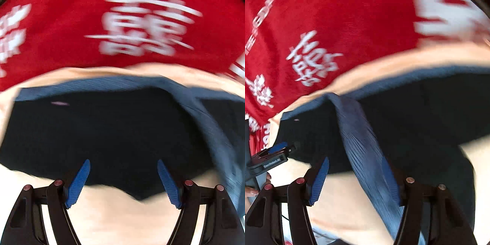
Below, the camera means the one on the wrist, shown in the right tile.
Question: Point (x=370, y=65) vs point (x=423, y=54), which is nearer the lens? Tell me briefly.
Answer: Closer: point (x=423, y=54)

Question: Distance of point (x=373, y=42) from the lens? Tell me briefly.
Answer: The camera is 192 millimetres from point (x=373, y=42).

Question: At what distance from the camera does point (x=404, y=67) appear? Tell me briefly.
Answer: I'd say 216 millimetres.

